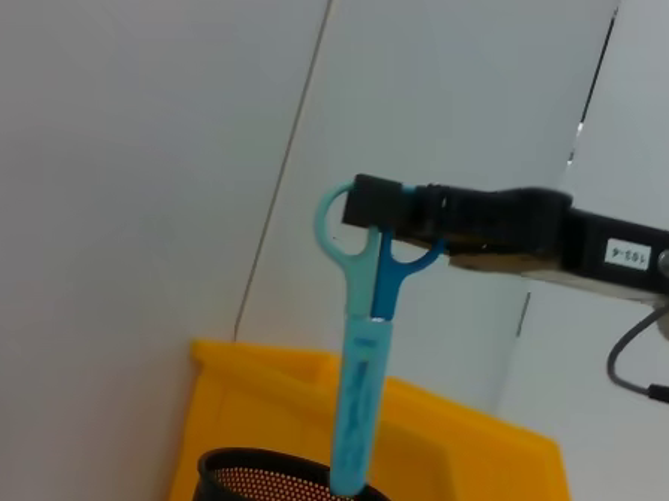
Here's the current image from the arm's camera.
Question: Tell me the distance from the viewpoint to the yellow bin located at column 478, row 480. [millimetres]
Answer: 568 mm.

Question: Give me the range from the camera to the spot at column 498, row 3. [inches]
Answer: 28.4 in.

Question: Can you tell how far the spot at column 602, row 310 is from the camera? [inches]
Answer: 34.1 in.

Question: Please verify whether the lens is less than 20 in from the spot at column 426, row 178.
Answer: No.

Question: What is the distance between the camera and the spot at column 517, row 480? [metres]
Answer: 0.555 m.

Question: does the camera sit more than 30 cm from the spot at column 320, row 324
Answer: Yes.

